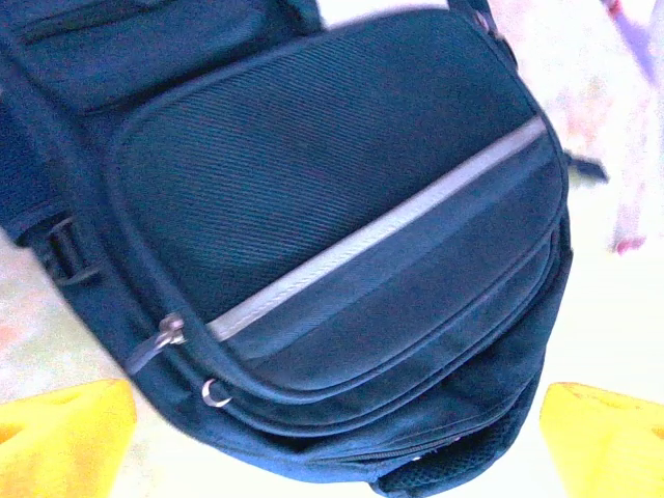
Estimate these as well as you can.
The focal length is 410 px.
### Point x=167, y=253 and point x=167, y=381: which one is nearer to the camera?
Point x=167, y=253.

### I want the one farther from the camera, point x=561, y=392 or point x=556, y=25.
Point x=556, y=25.

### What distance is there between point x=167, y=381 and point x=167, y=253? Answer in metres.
0.074 metres.

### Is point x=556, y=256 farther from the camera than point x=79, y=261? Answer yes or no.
Yes.

